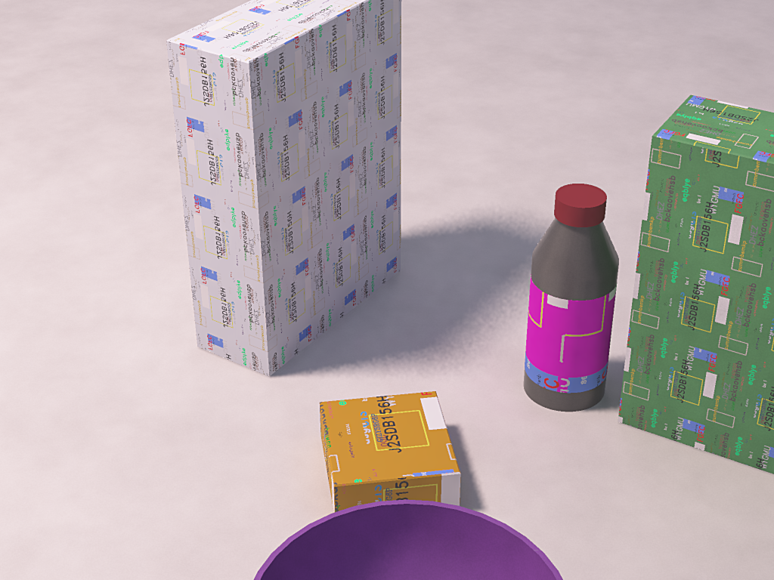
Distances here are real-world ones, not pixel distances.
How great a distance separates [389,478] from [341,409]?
6.8 centimetres

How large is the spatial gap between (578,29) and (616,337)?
56.8 centimetres

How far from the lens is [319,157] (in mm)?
810

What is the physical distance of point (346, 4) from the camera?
0.796 meters

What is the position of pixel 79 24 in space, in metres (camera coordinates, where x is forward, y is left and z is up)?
(1.366, 0.326, 0.282)

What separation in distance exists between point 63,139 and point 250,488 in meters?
0.504

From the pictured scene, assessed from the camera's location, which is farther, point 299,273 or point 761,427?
point 299,273

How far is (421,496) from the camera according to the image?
2.374 feet

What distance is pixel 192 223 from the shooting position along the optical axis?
0.811 m

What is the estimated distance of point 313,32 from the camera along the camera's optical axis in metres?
0.764

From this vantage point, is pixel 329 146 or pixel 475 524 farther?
pixel 329 146

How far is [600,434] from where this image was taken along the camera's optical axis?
0.789 metres

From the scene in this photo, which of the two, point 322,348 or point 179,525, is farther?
point 322,348

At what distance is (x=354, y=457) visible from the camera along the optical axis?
730mm

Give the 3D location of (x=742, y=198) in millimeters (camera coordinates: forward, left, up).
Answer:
(682, -188, 49)

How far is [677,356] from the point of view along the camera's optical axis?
752 millimetres

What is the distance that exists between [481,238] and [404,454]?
0.971 feet

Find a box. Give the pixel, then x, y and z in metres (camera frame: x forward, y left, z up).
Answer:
[287,168], at (0.784, 0.061, 0.074)
